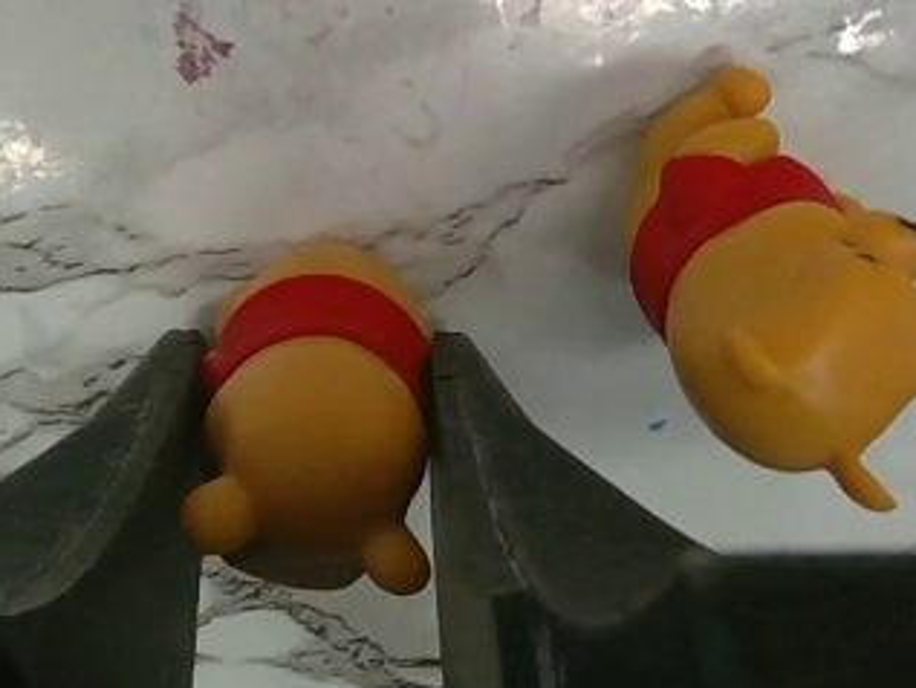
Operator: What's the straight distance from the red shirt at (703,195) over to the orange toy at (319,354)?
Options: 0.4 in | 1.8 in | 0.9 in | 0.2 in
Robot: 1.8 in
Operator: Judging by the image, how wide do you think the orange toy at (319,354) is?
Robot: 0.9 in
